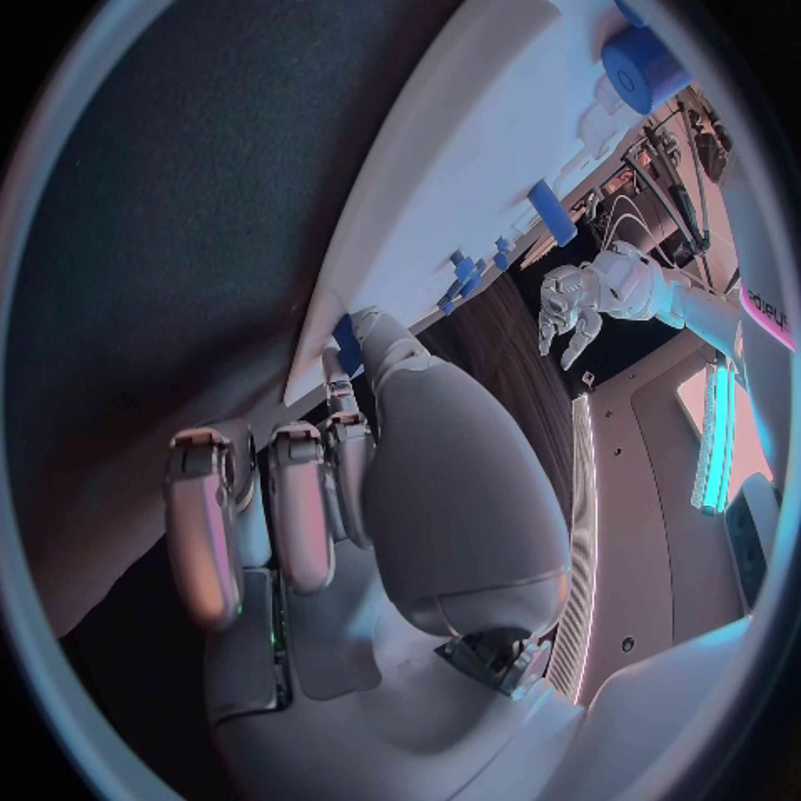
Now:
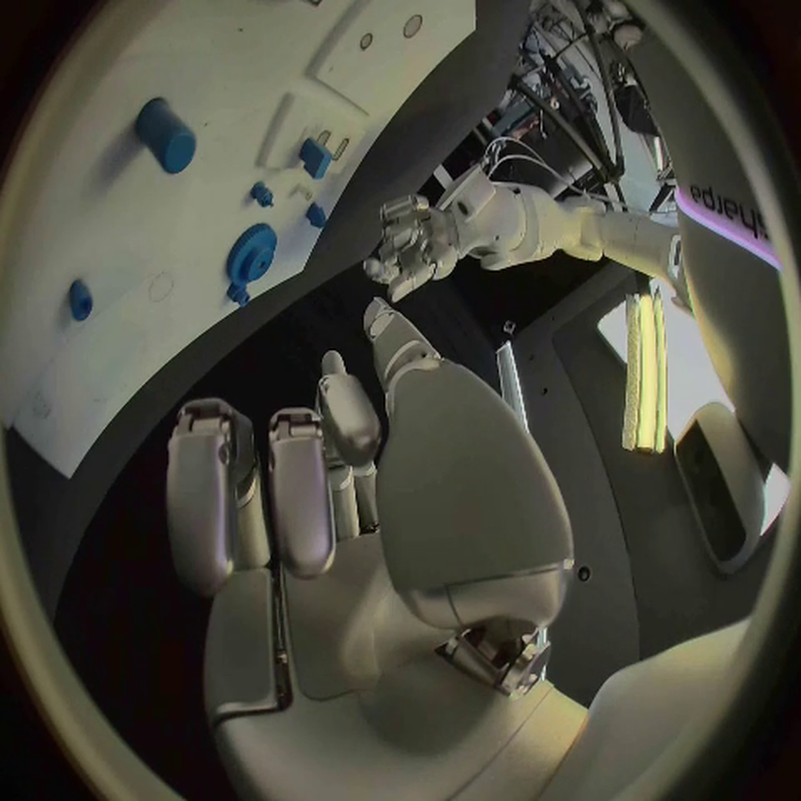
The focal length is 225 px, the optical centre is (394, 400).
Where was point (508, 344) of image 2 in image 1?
[584, 396]
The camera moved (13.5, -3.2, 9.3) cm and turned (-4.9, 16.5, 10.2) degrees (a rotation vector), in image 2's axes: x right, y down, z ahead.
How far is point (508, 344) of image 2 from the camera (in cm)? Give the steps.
In image 1: (584, 396)
Lens distortion: too large to triangulate
Depth by eye ≈ 297.0 cm
